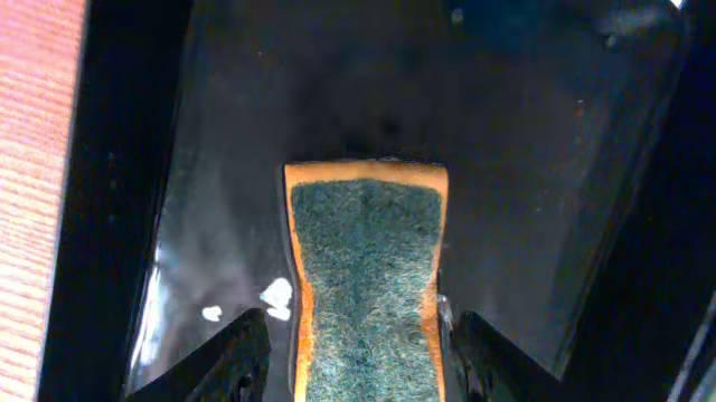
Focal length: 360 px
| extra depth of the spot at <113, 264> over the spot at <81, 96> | 0.03 m |
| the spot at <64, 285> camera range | 0.10 m |
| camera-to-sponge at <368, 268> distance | 0.11 m |
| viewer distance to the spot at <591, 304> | 0.14 m |
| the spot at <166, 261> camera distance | 0.14 m |
